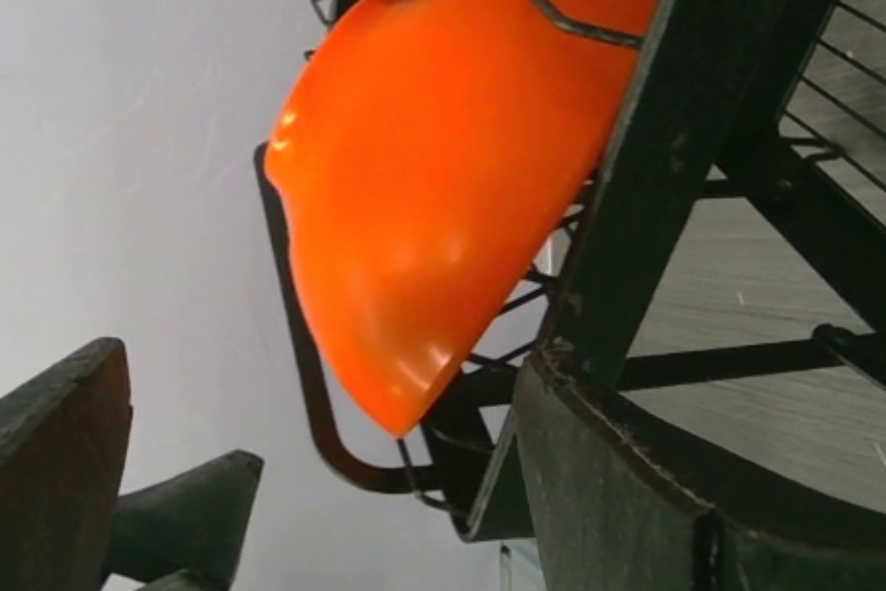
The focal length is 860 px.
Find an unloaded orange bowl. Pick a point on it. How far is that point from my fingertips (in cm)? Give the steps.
Where the fingertips would meet: at (321, 369), depth ~ 14.9 cm
Unloaded orange bowl: at (450, 106), depth ~ 14.4 cm
Ahead = object depth - fingertip depth = 14.4 - 14.9 = -0.5 cm
Right of the fingertips ~ 2.2 cm
Down from the fingertips ~ -4.5 cm
Total distance = sqrt(ahead**2 + right**2 + down**2) = sqrt((-0.5)**2 + 2.2**2 + (-4.5)**2) = 5.0 cm
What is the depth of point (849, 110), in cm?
36.4
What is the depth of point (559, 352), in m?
0.149
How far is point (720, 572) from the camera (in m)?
0.072
